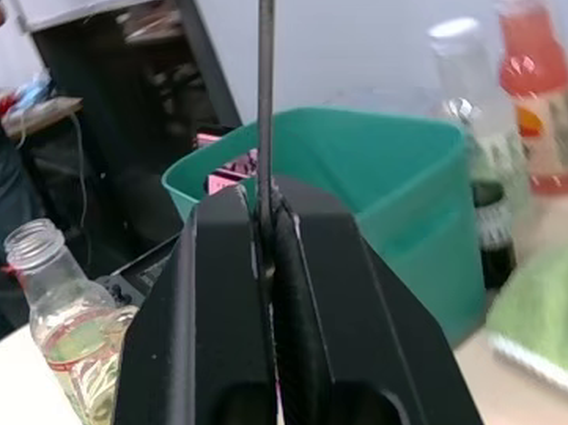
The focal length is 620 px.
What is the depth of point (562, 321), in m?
0.382
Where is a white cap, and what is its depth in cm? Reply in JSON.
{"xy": [453, 36], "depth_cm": 49.8}
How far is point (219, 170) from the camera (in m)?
0.603
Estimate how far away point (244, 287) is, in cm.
6.7
